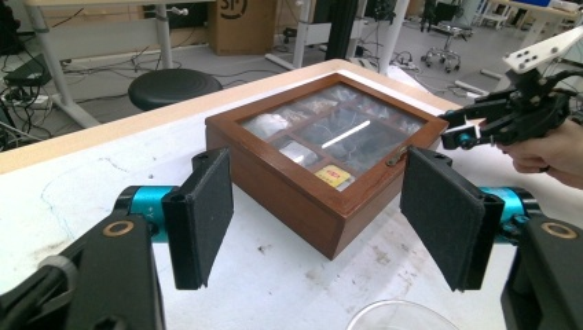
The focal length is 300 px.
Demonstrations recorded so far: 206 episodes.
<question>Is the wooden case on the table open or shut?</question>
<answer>Shut</answer>
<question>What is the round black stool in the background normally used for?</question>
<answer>Sitting on</answer>
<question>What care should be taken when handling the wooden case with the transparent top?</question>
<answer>Keep it level and avoid pressing on the clear panel</answer>
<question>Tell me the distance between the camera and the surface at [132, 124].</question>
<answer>The surface at [132, 124] sits about 42.1 cm away.</answer>
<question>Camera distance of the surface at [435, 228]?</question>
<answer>The depth is 8.8 cm.</answer>
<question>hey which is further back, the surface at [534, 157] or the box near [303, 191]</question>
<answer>The more distant is the surface at [534, 157].</answer>
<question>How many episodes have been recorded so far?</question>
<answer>206 episodes</answer>
